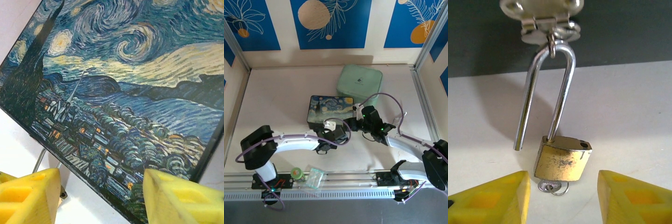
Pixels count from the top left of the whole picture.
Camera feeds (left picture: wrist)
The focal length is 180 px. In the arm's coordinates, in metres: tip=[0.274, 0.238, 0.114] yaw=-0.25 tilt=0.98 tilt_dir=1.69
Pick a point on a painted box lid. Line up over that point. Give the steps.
Painted box lid: pixel (138, 84)
Spot straight below the gripper: (114, 179)
Gap right in the image ≈ 0.019 m
Gap up in the image ≈ 0.059 m
Image right, in the arm's axes = (cos(yaw), sin(yaw)) = (cos(-0.25), sin(-0.25)) = (0.969, -0.247)
Image up, in the arm's axes = (-sin(yaw), cos(yaw)) = (0.247, 0.969)
Move = gap right · image right + gap up · image up = 0.019 · (0.969, -0.247) + 0.059 · (0.247, 0.969) = (0.033, 0.052) m
Goal = tip + move = (0.274, 0.238) + (0.033, 0.052) = (0.307, 0.290) m
Length of the move = √(0.033² + 0.052²) = 0.062 m
Lined up before moving (within 0.02 m)? 0.062 ≥ 0.02, so no
